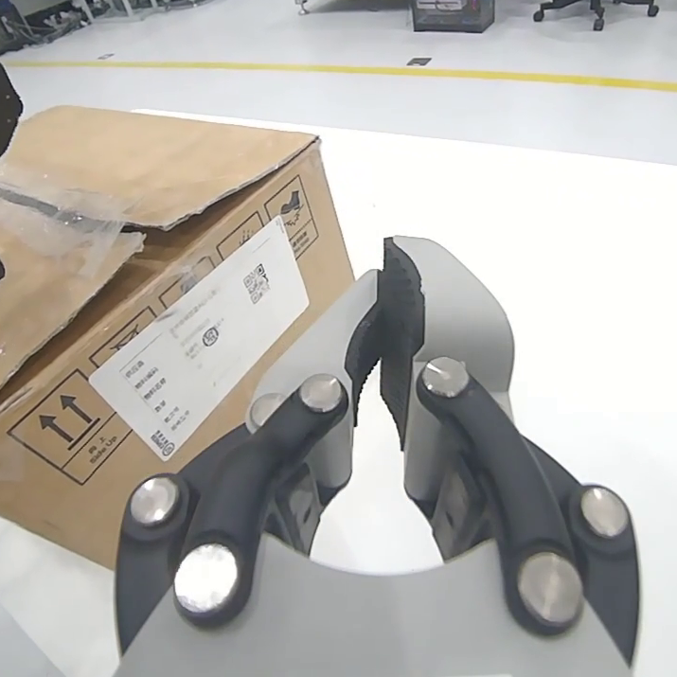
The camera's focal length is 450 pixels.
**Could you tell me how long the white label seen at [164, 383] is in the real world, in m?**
0.127 m

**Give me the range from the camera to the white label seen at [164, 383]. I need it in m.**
0.227 m

